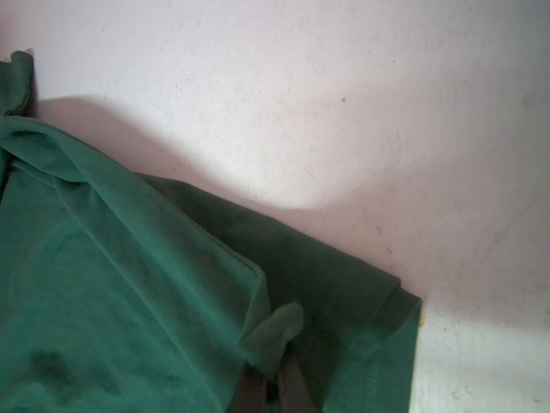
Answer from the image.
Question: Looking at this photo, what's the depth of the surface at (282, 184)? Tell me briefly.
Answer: Somewhere near 14.9 centimeters.

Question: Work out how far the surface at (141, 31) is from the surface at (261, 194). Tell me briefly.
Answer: It comes to 18.1 centimeters.

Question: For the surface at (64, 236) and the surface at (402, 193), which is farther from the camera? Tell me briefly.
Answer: The surface at (64, 236) is further.

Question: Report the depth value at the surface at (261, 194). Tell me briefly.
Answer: 15.4 centimeters, roughly.

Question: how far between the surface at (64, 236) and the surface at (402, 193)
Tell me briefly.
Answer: It comes to 28.1 centimeters.

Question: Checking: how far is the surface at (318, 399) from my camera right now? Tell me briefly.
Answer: The camera is 12.7 centimeters from the surface at (318, 399).

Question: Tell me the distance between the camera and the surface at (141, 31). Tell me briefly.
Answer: About 20.0 centimeters from the camera.

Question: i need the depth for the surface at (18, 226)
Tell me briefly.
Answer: I'd estimate 24.6 centimeters.

